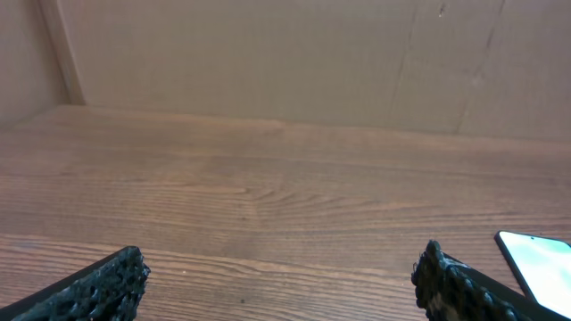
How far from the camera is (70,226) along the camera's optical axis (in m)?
0.328

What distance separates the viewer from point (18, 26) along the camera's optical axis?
0.553 m

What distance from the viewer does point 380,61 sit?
1.806ft

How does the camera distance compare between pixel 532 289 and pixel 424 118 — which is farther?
pixel 424 118

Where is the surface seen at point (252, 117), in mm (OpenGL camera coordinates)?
(-74, 95, -627)

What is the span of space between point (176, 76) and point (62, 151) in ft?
0.813

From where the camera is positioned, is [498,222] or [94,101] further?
[94,101]

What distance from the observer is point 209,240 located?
1.050ft

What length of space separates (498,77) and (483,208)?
305 mm

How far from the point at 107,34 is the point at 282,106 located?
37.6 centimetres

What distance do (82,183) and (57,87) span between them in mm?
379

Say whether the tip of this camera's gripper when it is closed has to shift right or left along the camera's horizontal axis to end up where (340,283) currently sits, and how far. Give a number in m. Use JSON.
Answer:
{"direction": "right", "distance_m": 0.053}

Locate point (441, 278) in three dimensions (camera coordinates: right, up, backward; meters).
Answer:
(0.046, -0.035, -0.085)

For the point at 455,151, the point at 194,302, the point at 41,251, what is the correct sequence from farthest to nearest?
the point at 455,151
the point at 41,251
the point at 194,302

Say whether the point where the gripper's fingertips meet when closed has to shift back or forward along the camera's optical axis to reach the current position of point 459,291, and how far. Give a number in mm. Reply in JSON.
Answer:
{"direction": "back", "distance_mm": 19}

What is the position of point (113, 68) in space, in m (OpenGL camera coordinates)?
(-0.362, 0.195, -0.604)

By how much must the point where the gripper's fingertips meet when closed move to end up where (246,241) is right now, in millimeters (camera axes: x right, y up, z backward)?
(-43, -55, -226)

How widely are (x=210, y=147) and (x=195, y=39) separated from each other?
0.224 m

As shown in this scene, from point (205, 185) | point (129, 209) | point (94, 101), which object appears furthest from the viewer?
point (94, 101)

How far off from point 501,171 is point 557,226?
129 mm

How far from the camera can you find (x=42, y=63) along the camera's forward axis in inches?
23.79

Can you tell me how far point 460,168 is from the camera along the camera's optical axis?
0.482 m

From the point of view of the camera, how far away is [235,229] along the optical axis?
0.335 m

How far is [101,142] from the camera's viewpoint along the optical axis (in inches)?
19.87

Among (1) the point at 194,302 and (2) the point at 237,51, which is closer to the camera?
(1) the point at 194,302

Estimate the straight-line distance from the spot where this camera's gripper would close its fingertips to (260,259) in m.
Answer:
0.217

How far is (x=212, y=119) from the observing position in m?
0.604
